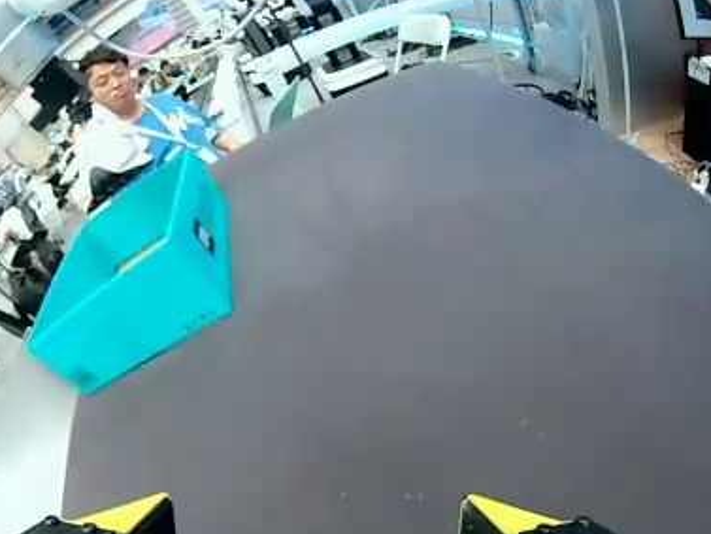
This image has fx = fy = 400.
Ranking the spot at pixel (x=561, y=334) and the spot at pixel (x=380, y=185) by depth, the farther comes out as the spot at pixel (x=380, y=185).
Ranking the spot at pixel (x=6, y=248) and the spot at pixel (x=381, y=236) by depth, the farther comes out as the spot at pixel (x=6, y=248).
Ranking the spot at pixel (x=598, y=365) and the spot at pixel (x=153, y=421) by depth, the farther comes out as the spot at pixel (x=153, y=421).
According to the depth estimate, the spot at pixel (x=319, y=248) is 54 centimetres from the camera.
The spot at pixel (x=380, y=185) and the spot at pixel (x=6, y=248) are 582 centimetres apart.
